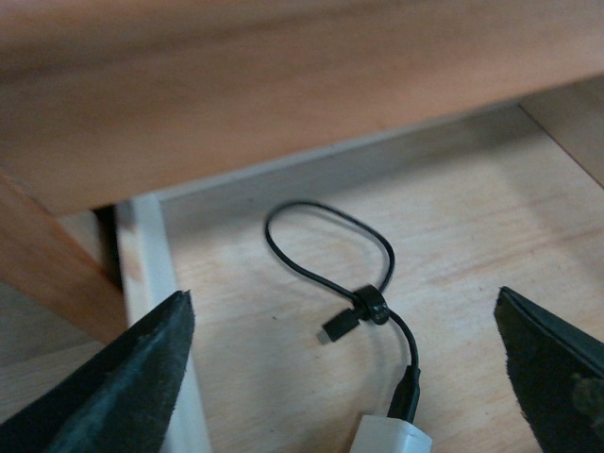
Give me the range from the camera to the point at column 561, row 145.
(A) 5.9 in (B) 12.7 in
B
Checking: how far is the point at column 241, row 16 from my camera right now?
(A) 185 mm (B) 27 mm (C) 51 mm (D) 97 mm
D
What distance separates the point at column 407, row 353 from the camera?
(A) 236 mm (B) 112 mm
A
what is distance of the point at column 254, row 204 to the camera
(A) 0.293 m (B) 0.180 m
A
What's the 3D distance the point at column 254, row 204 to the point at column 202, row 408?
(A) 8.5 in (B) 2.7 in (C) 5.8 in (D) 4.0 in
C
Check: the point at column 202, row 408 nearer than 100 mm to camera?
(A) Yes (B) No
B
